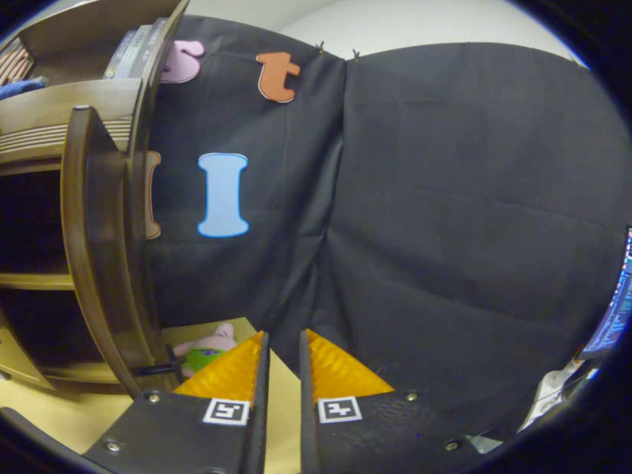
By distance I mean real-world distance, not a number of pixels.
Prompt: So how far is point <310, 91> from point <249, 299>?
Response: 940 millimeters

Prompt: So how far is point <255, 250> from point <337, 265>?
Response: 318 millimeters

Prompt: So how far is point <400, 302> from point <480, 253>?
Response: 311 millimeters

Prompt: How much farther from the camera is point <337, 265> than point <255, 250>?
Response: 122 millimeters

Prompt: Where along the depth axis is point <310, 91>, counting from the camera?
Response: 815 millimeters

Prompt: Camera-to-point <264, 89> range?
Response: 697 millimeters

